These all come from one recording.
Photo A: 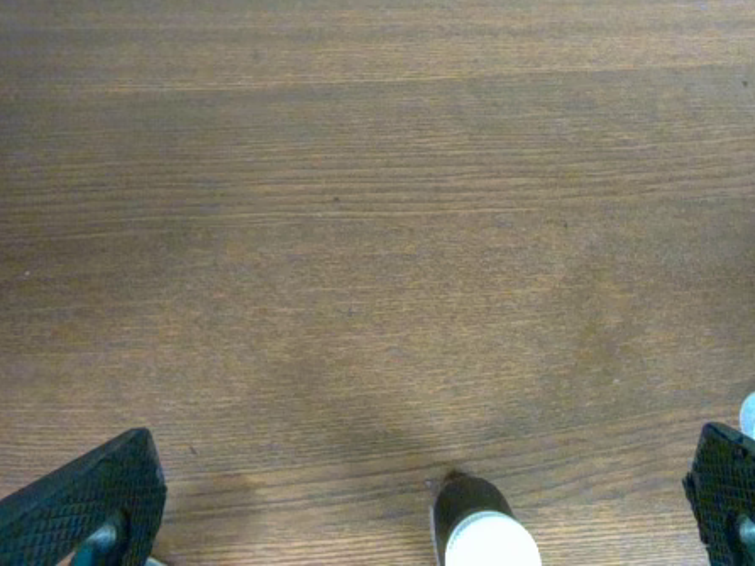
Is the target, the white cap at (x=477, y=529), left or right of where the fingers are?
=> right
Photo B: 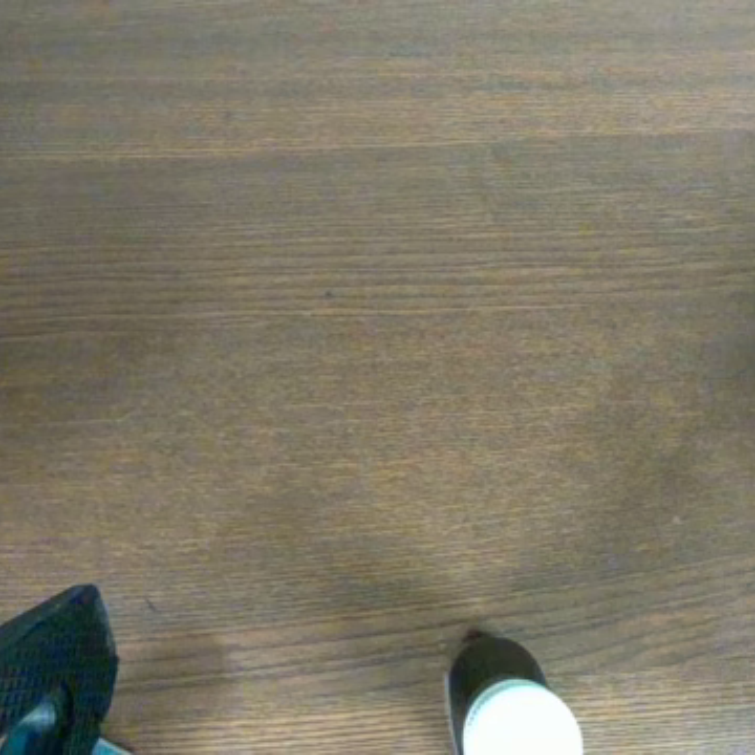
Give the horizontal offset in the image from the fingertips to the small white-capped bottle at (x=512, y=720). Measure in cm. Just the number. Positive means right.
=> +1.8
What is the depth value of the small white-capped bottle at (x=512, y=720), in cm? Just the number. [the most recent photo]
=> 17.6
